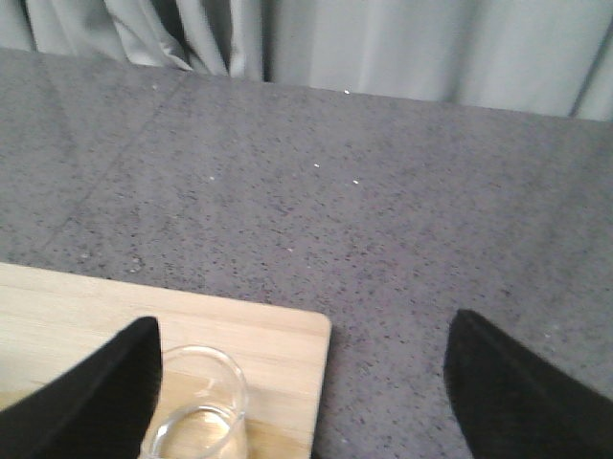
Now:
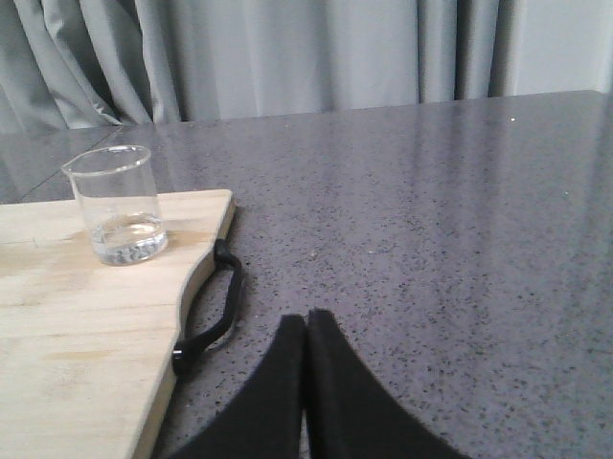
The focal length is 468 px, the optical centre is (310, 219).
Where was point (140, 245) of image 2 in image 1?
out of view
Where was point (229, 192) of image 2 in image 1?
[327, 325]
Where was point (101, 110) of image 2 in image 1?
[168, 51]
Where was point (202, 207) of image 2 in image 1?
[291, 355]
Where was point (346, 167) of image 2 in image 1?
[475, 265]
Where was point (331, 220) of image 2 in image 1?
hidden
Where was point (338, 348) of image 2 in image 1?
on the gripper
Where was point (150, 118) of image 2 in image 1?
[227, 69]
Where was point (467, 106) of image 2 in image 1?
out of view
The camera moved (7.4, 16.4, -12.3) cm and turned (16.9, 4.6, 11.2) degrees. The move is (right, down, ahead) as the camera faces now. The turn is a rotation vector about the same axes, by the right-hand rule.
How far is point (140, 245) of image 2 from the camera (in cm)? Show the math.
In image 1: out of view, so can't triangulate
Depth by eye ≈ 28.7 cm
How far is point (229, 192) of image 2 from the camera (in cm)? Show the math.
In image 1: (327, 325)
Lens distortion: small
Corrected for the turn = (327, 325) rotated by (-16.9, -4.6, -11.2) degrees = (326, 482)
Parallax in y = 482 - 192 = 290 px
Pixels from centre = 482 - 219 = 263 px
Depth = (focal length * move down - pixels from centre * move ahead) / parallax = (468 * 16.4 - 263 * (-12.3)) / 290 = (7675.2 - (-3234.9)) / 290 = 10910.1 / 290 = 37.6 cm
